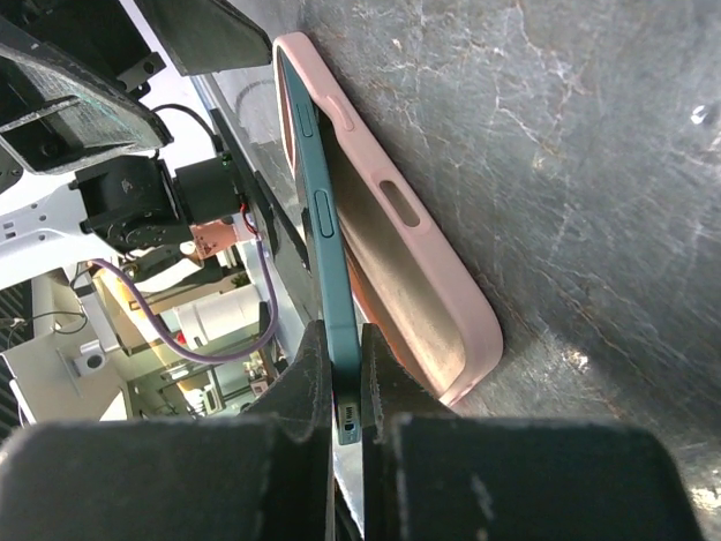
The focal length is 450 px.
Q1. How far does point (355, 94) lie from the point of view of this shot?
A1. The camera is 15.6 cm from point (355, 94).

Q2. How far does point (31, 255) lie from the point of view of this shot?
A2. The camera is 40.1 cm from point (31, 255).

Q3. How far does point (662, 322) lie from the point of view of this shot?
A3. The camera is 7.5 cm from point (662, 322).

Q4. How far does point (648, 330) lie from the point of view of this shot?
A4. The camera is 7.9 cm from point (648, 330).

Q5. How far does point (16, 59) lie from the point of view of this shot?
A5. The camera is 15.6 cm from point (16, 59).

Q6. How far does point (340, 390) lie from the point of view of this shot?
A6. The camera is 9.0 cm from point (340, 390).

